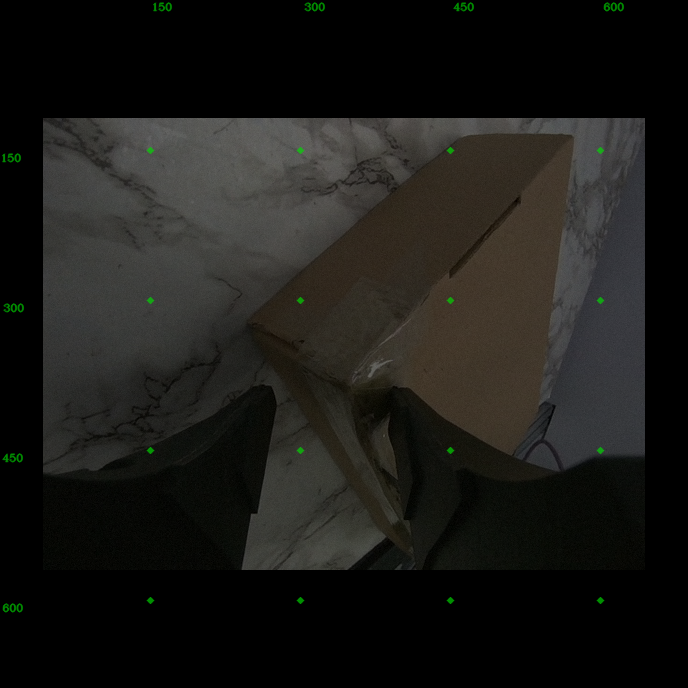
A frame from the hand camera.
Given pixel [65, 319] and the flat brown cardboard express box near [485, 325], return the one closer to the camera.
Pixel [65, 319].
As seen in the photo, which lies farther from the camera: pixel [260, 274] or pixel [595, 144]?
Pixel [595, 144].
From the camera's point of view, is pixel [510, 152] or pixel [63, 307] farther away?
Pixel [510, 152].
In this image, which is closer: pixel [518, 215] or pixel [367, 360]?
Pixel [367, 360].
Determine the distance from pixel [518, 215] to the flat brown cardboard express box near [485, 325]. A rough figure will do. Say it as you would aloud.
Five centimetres.
